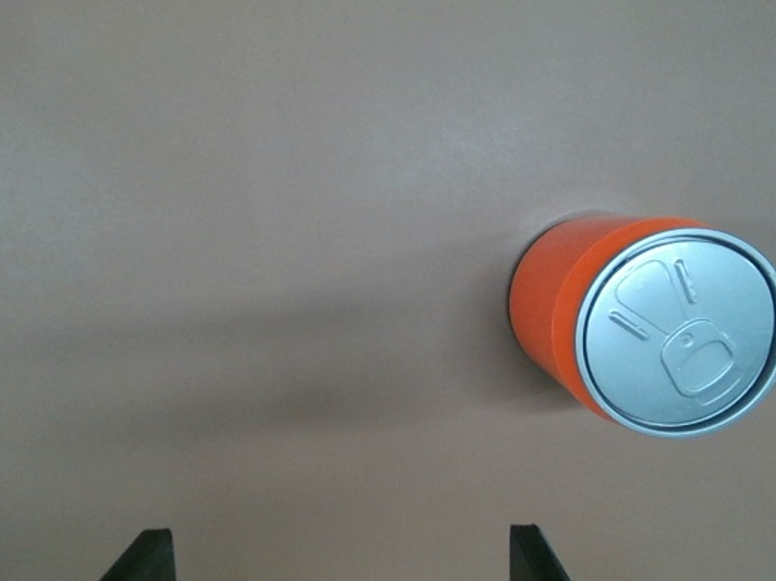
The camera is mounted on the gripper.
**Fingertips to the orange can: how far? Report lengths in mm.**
355 millimetres

